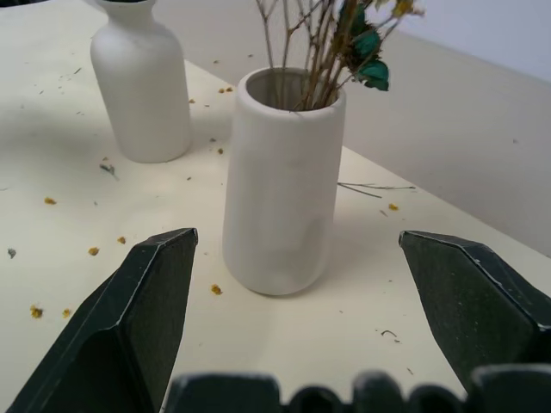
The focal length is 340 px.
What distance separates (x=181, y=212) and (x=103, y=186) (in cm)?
8.0

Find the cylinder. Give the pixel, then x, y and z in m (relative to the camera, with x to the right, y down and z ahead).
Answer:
(283, 182), at (0.006, -0.012, 0.178)

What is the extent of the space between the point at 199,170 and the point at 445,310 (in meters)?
0.28

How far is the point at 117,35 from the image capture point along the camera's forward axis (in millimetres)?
263

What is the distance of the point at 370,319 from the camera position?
23.2cm

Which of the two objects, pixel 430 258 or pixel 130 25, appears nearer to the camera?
pixel 430 258

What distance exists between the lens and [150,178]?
0.32 m

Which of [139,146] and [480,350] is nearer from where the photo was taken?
[480,350]

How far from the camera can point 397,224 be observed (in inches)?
11.84

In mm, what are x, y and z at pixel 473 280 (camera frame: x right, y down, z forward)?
(42, 16, 71)

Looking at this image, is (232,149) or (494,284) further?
(232,149)

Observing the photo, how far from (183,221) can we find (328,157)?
0.502 ft

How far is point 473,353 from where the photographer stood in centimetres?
7.2

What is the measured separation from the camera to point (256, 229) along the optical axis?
20.4 cm

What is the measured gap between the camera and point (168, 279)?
3.04 inches

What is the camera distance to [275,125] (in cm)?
16.1

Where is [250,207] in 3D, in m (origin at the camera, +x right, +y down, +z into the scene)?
(-0.012, 0.001, 0.197)

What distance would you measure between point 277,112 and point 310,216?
6.5 centimetres
